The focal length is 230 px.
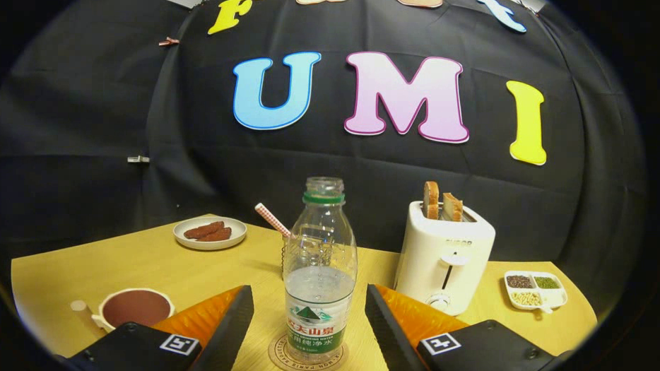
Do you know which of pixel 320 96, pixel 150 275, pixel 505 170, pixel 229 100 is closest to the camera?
pixel 150 275

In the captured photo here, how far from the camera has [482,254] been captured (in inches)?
8.82

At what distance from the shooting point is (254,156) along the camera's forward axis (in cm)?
71.1

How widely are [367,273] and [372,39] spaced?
0.73 meters

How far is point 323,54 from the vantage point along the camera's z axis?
614 millimetres

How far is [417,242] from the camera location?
0.842 feet

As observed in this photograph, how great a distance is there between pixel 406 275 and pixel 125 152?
1119mm

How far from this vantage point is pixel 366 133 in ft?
1.97

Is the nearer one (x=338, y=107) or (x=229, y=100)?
(x=338, y=107)

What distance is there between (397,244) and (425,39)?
2.311ft

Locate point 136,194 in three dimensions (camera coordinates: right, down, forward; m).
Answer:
(-0.856, 0.036, 0.767)

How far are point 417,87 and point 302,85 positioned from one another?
33.7 centimetres

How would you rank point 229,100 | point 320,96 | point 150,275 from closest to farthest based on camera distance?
point 150,275 → point 320,96 → point 229,100

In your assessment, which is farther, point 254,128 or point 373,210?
point 254,128

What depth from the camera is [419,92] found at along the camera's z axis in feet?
1.80

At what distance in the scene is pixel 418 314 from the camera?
95mm

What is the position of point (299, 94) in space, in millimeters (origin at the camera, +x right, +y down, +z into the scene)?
(-88, -317, 647)

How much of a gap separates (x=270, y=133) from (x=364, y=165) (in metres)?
0.31

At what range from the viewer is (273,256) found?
0.48 metres

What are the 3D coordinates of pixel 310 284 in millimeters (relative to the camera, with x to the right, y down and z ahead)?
(-12, 78, 145)

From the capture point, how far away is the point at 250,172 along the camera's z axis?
72.3 centimetres

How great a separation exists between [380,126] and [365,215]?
27.9 cm

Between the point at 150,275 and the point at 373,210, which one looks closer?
the point at 150,275
